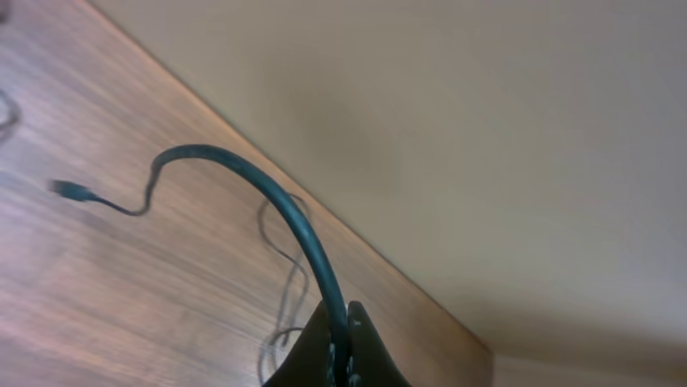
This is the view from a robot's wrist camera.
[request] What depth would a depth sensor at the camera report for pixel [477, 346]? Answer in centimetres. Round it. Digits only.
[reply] 101
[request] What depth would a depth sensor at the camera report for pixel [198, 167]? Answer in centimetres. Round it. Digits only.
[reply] 54
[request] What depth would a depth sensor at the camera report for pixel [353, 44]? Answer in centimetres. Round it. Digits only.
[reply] 40
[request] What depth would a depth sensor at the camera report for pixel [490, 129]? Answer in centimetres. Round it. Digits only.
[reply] 43
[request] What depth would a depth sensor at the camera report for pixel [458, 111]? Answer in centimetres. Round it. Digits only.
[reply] 42
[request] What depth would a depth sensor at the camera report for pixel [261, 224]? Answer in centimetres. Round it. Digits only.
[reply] 60
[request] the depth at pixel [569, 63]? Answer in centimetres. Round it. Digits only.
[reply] 34
